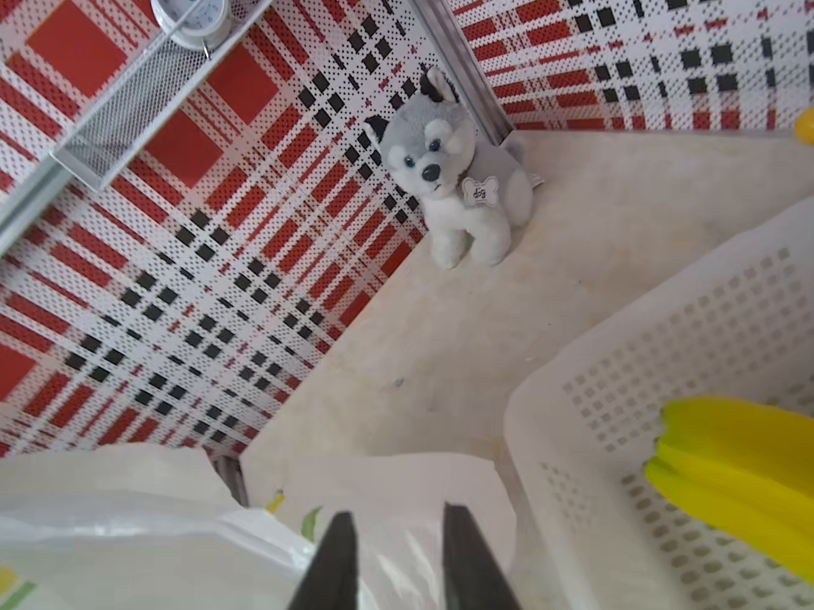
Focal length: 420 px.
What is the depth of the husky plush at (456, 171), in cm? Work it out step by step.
Physical span ≈ 21.9 cm
Edge pixels: (411, 97), (506, 253)
Span in pixels = sqrt((506 - 411)^2 + (253 - 97)^2) = 183 px
Distance from the camera = focal length * physical span / span in pixels = 420 * 21.9 / 183 = 50.3 cm
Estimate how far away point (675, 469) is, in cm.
25.8
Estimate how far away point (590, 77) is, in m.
0.57
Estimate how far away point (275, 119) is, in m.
0.61
